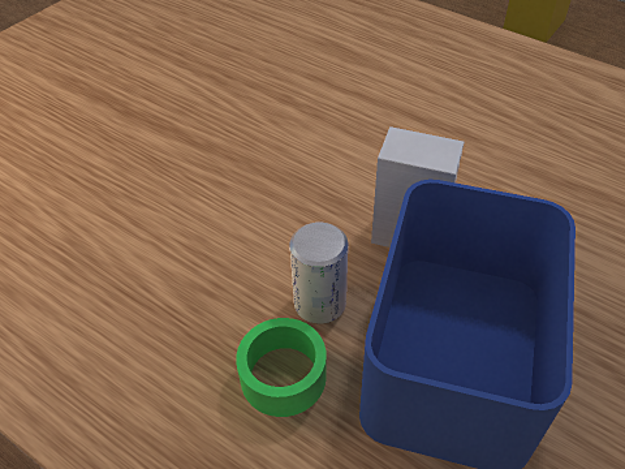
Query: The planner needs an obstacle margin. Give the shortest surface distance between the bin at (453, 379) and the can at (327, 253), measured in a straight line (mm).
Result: 49
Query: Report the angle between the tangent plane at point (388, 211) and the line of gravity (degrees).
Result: 0
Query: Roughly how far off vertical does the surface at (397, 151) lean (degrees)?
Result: 90
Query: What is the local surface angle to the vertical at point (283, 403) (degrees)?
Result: 1
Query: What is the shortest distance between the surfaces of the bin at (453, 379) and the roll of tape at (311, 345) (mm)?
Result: 45
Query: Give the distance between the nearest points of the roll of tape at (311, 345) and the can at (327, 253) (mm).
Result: 28
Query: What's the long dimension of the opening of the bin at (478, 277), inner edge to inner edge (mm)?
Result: 252
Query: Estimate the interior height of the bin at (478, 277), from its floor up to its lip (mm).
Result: 145
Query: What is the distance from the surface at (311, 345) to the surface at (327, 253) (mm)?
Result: 109
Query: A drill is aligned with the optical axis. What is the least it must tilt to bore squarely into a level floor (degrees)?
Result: 41
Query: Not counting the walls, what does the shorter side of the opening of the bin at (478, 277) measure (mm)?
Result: 178
